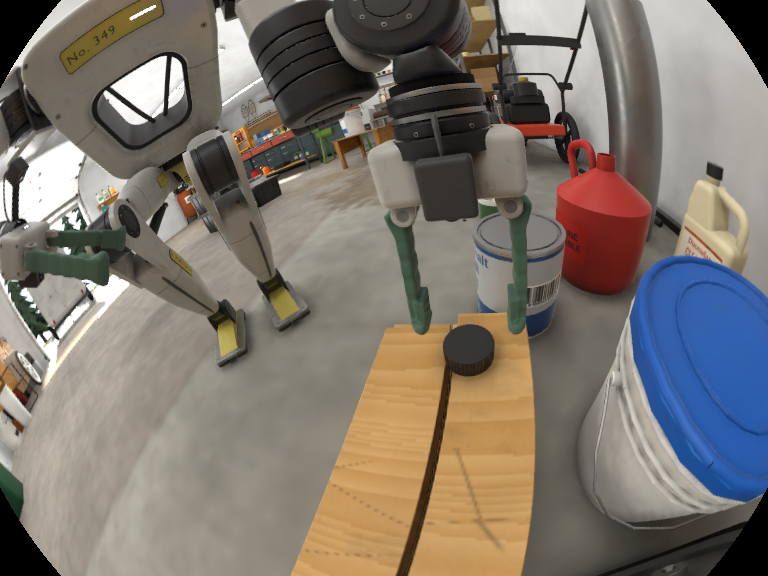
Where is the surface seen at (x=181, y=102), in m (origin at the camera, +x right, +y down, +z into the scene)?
(-0.536, -0.491, 0.414)

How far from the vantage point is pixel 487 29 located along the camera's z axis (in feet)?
5.754

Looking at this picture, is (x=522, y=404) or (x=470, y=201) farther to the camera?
(x=522, y=404)

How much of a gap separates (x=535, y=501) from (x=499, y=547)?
0.173 meters

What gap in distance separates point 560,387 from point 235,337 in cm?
76.6

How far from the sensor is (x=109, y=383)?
0.671 metres

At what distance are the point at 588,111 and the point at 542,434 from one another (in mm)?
1685

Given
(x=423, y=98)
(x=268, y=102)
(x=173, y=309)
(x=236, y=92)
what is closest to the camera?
(x=423, y=98)

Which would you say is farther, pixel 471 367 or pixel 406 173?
pixel 471 367

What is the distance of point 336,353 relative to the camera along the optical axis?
0.547 m

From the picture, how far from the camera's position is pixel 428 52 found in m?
0.091

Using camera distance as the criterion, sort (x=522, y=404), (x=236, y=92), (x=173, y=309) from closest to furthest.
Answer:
(x=522, y=404) < (x=173, y=309) < (x=236, y=92)

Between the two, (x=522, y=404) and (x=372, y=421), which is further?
(x=372, y=421)

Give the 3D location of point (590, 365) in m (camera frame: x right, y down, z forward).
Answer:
(0.362, 0.136, 0.342)

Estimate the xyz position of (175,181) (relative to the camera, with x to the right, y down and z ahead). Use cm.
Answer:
(-62.3, -31.8, 55.8)

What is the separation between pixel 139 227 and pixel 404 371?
501 mm

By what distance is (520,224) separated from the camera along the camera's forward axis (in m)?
0.160

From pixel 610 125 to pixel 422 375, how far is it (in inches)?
33.21

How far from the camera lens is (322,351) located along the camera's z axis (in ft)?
1.847

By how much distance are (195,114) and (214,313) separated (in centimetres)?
53.5

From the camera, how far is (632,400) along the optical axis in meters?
0.130

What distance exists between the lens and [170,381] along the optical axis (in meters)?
0.598

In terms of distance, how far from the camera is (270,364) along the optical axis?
1.863 feet
